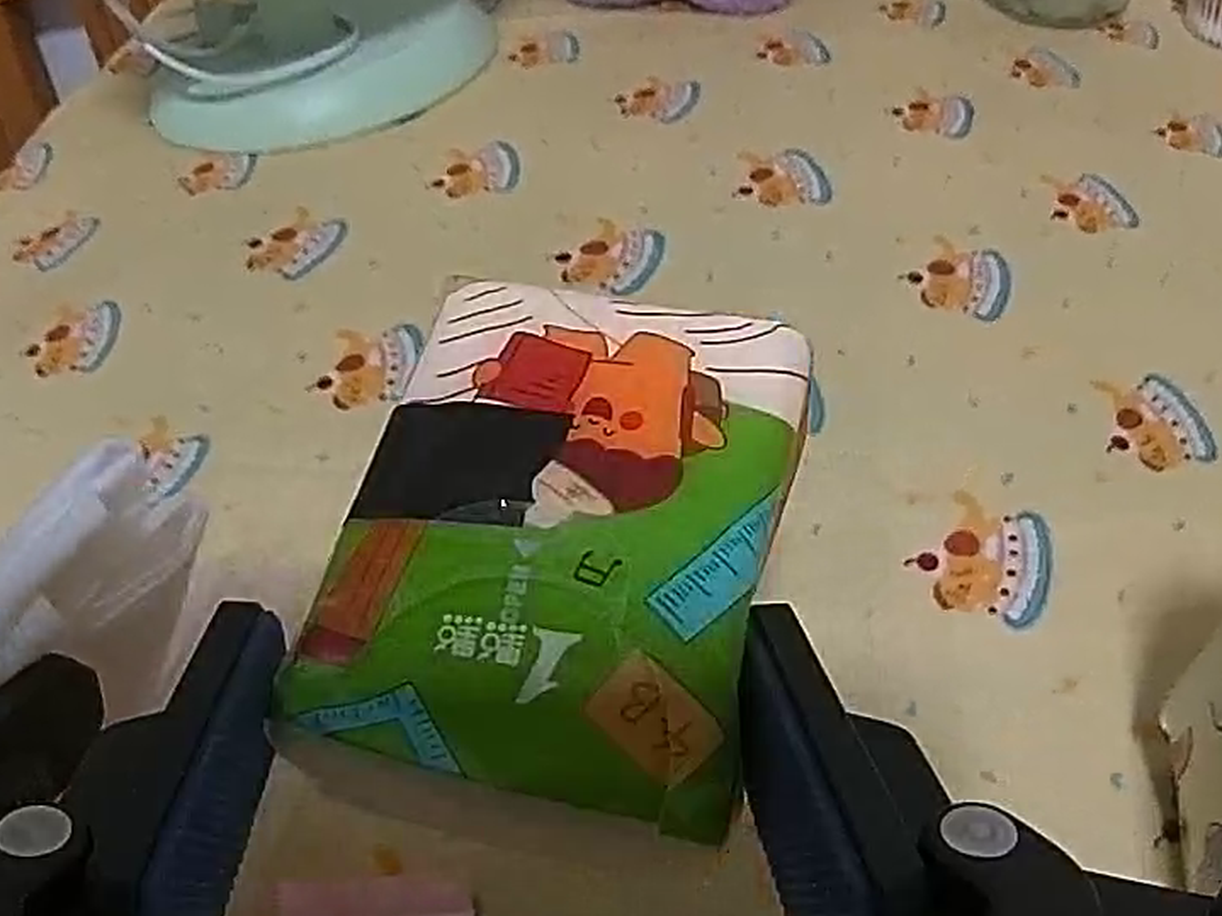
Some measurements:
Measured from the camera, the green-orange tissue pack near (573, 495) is 11.9 cm away.
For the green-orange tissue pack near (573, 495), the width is 4.8 cm.
